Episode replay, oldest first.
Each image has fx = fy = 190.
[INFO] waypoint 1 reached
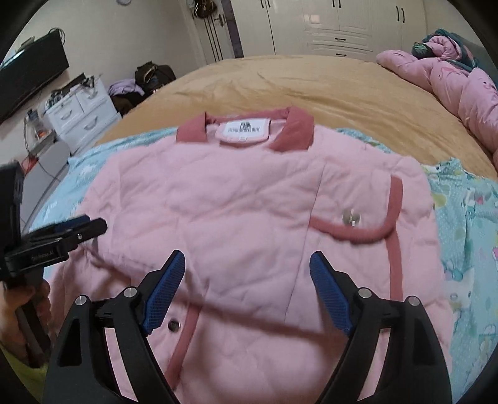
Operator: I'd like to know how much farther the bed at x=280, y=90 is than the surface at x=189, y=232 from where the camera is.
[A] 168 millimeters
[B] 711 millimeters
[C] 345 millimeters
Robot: [C] 345 millimeters
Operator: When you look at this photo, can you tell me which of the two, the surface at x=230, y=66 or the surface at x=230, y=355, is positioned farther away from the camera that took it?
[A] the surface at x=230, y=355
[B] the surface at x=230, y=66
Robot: [B] the surface at x=230, y=66
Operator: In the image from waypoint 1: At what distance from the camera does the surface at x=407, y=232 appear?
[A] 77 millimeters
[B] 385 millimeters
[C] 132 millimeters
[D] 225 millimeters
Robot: [C] 132 millimeters
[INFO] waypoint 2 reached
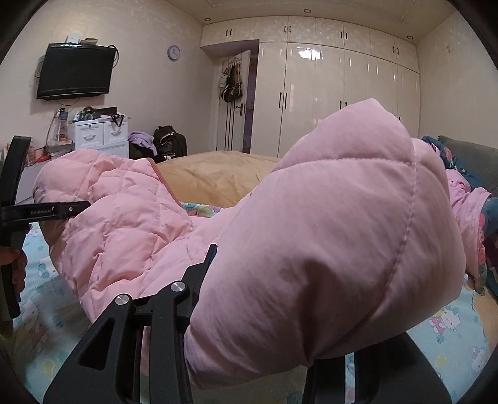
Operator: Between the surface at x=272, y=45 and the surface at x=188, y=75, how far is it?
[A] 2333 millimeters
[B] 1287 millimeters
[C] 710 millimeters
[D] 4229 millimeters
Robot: [B] 1287 millimeters
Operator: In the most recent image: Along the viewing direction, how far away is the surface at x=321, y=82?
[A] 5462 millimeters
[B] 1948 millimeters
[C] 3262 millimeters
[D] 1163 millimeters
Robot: [B] 1948 millimeters
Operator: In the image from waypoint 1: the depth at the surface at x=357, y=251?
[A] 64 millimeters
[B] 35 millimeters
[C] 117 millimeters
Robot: [C] 117 millimeters
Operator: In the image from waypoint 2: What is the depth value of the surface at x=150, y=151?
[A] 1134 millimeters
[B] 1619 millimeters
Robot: [B] 1619 millimeters
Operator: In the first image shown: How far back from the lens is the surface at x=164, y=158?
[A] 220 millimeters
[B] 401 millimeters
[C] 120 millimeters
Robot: [A] 220 millimeters
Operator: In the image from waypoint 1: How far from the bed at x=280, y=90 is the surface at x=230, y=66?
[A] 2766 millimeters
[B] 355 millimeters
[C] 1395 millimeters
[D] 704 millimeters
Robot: [D] 704 millimeters
